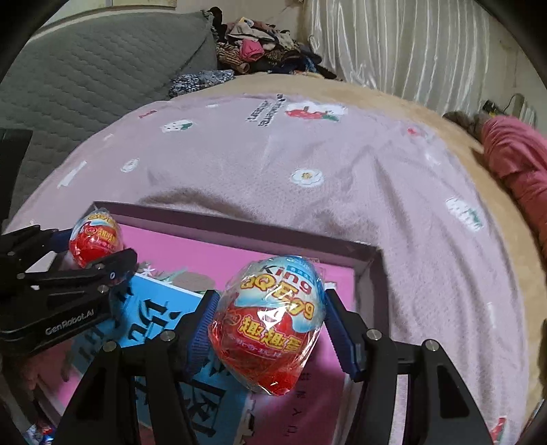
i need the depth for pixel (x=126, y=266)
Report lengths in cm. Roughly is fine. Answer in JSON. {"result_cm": 14}
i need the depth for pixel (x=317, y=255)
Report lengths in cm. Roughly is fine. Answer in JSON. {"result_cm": 16}
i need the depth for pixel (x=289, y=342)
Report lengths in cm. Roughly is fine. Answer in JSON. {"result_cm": 8}
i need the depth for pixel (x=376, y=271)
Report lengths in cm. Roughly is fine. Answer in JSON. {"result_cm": 14}
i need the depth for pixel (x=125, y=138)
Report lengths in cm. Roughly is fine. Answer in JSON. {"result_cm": 35}
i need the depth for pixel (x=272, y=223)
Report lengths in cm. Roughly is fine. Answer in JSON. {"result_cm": 18}
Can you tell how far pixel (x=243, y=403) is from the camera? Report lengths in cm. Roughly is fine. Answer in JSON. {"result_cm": 10}
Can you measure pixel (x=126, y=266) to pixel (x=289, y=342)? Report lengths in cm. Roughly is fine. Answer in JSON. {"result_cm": 13}
